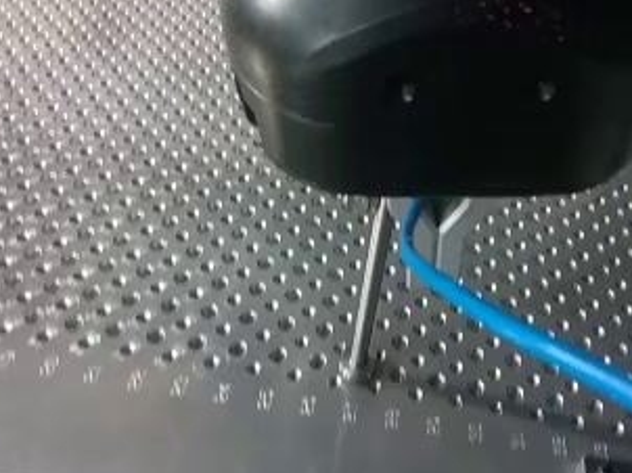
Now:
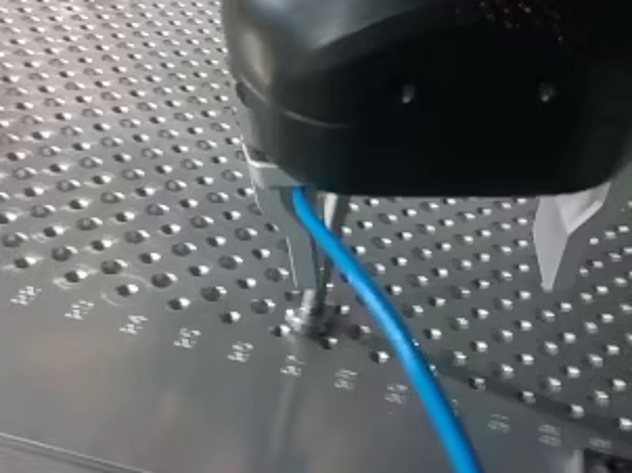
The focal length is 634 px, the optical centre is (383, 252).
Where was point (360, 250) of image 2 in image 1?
[389, 296]
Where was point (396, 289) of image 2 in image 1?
[423, 330]
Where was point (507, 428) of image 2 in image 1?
[524, 444]
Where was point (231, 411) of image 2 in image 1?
[307, 458]
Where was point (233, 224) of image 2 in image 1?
[281, 287]
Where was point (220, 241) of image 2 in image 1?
[273, 305]
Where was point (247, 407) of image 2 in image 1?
[319, 453]
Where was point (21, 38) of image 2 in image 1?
[67, 123]
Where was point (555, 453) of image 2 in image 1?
[564, 462]
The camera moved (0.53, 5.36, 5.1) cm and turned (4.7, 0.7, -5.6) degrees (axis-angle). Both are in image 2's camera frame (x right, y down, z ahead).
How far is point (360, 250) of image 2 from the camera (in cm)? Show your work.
In image 1: (389, 296)
Lens distortion: small
With the camera's turn undone = (389, 296) rotated by (-4.7, -0.7, 5.6) degrees = (374, 349)
Disparity in y = 349 - 250 = 99 px
Pixels from centre = 349 - 252 = 97 px
Depth = (focal length · move down - pixels from centre · move ahead) / disparity = (634 · 5.36 - 97 · 5.1) / 99 = (3398.24 - 494.7) / 99 = 2903.54 / 99 = 29.3 cm
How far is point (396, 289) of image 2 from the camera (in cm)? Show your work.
In image 1: (423, 330)
Lens distortion: small
With the camera's turn undone = (423, 330) rotated by (-4.7, -0.7, 5.6) degrees = (405, 387)
Disparity in y = 387 - 289 = 98 px
Pixels from centre = 387 - 252 = 135 px
Depth = (focal length · move down - pixels from centre · move ahead) / disparity = (634 · 5.36 - 135 · 5.1) / 98 = (3398.24 - 688.5) / 98 = 2709.74 / 98 = 27.7 cm
